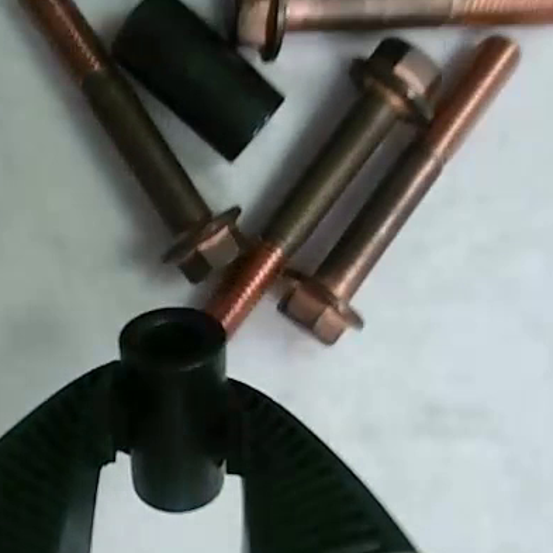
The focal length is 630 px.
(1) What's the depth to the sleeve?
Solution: 11.9 centimetres
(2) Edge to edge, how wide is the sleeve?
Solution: 1.8 centimetres
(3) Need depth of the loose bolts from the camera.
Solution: 13.6 centimetres
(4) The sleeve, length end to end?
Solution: 4.2 centimetres
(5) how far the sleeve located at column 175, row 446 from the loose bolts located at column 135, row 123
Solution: 6.8 centimetres
